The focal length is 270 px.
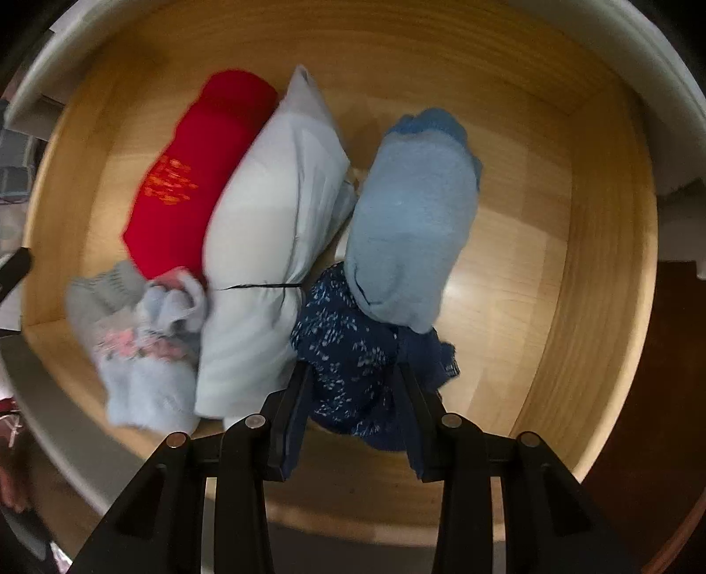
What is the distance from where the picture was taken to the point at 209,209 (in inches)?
4.00

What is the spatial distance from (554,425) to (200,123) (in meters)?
0.26

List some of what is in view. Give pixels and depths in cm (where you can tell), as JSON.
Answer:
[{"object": "grey knit roll", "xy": [102, 291]}, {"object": "red rolled cloth", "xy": [190, 176]}, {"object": "pale wooden drawer", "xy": [595, 264]}, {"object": "light blue rolled garment", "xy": [410, 212], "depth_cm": 8.9}]

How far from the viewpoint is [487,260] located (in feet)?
0.46

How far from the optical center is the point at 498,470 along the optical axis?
61 millimetres

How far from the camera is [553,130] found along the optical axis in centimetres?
12.7

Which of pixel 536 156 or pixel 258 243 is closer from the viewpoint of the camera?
pixel 258 243

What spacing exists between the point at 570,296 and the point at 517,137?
10.9 cm

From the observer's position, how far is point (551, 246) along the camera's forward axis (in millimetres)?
138

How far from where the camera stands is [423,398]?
0.279 feet

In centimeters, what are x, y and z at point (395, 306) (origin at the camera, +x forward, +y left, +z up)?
(10.1, -1.7, -0.3)

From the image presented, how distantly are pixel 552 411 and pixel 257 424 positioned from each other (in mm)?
172

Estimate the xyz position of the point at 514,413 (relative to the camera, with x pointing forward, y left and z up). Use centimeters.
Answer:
(14.7, -11.1, -7.8)

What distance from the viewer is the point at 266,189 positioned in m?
0.09

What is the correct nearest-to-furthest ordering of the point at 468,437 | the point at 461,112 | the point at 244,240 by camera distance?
1. the point at 468,437
2. the point at 244,240
3. the point at 461,112

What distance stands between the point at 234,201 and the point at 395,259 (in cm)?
6.3

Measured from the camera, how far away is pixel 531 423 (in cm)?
13.9
